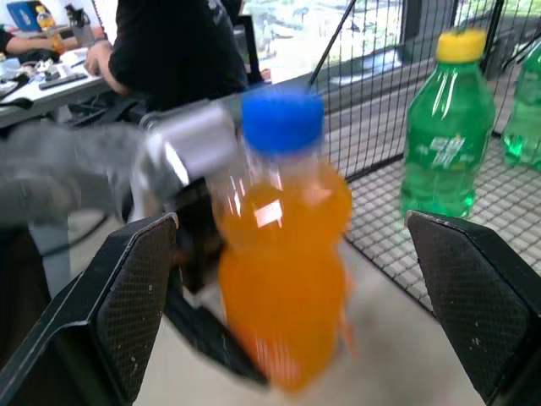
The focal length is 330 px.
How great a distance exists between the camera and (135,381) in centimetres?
6.9

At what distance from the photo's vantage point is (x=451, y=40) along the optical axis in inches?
8.78

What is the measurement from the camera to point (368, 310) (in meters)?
0.24

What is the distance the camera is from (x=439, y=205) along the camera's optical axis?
0.917ft

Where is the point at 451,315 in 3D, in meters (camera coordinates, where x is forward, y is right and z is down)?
(0.080, 0.045, 0.027)

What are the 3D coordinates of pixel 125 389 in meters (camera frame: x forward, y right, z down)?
(0.065, -0.028, 0.037)

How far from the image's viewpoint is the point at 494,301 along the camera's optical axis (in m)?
0.07

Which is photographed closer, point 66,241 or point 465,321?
point 465,321

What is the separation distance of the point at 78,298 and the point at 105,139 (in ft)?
0.69

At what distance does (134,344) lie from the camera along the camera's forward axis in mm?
70

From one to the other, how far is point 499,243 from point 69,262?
1.105ft

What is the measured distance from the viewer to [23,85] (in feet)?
3.98

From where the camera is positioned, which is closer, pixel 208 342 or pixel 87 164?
pixel 208 342

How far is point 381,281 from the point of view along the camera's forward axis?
26.1 cm

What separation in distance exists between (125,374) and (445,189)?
0.27 metres

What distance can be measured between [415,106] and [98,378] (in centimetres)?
27.2

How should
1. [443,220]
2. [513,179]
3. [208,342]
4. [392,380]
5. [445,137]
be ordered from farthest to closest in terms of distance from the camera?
[513,179], [445,137], [392,380], [208,342], [443,220]
